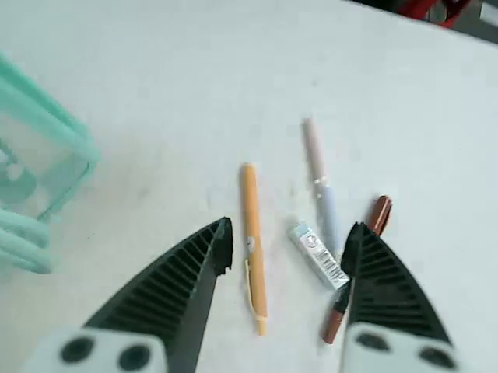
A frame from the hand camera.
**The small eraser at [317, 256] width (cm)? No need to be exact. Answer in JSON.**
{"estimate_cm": 2}

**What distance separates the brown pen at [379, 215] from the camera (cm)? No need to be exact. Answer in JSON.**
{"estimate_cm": 33}

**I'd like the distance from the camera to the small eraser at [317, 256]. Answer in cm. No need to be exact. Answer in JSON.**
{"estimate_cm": 30}

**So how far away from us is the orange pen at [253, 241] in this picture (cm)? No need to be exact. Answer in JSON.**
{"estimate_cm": 30}

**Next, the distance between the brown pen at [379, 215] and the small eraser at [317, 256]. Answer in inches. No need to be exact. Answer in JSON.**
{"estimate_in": 3}

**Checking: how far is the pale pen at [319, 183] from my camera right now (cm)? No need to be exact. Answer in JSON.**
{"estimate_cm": 33}

